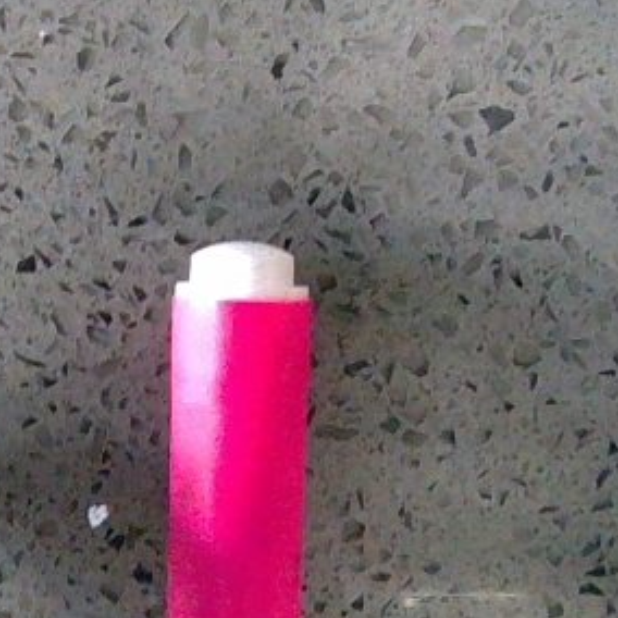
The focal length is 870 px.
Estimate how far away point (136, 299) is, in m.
0.103
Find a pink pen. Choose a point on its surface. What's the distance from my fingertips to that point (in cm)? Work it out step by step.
Where the fingertips would meet: at (285, 466), depth: about 10.0 cm
Pink pen: at (242, 320), depth: about 9.1 cm
Forward = object depth - fingertip depth = 9.1 - 10.0 = -0.9 cm
Right of the fingertips: about -0.5 cm
Down from the fingertips: about -1.7 cm
Total distance = sqrt(forward^2 + right^2 + down^2) = sqrt((-0.9)^2 + (-0.5)^2 + (-1.7)^2) = 2.0 cm
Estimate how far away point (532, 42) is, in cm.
10.1
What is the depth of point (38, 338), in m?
0.104
